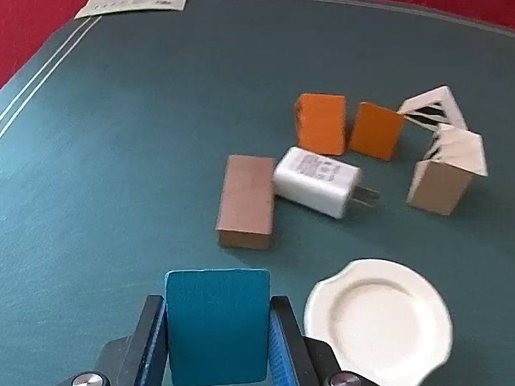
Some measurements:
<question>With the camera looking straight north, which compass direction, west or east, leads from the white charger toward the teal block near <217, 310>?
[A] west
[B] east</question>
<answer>[A]</answer>
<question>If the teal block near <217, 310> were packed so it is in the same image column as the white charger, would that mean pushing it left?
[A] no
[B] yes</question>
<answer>[A]</answer>
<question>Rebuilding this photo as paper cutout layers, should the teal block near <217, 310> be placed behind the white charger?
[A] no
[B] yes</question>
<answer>[A]</answer>
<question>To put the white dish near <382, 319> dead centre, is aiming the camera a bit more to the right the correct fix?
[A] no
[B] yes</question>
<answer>[B]</answer>
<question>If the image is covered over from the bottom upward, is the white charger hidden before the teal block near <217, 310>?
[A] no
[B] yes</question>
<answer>[A]</answer>
